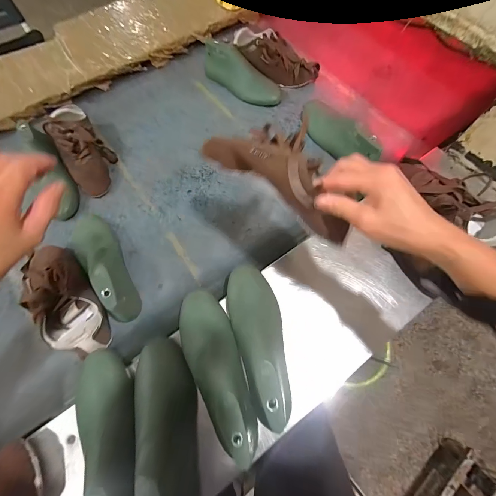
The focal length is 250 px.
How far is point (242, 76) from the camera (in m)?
0.68
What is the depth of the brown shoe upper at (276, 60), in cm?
72.4
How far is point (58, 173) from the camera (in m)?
0.57
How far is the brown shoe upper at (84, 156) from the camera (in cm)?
62.8
